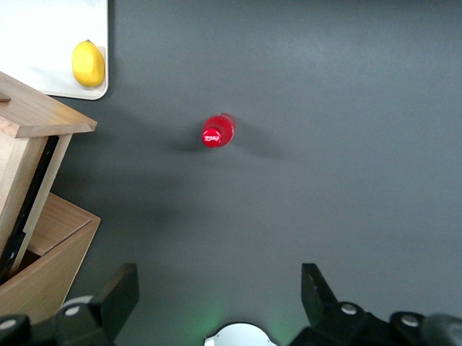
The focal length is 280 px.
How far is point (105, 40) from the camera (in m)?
0.530
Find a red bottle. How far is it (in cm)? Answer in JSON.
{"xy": [218, 132], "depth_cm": 39.0}
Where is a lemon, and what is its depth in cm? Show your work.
Pixel: (89, 64)
Opposite edges: (88, 40), (88, 87)
Apparent size = 87 - 40 = 47 px
Actual size ~ 8.5 cm
Distance = focal length * actual size / apparent size = 280 * 8.5 / 47 = 50.6 cm
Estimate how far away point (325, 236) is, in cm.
62.6
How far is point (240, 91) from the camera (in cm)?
55.1
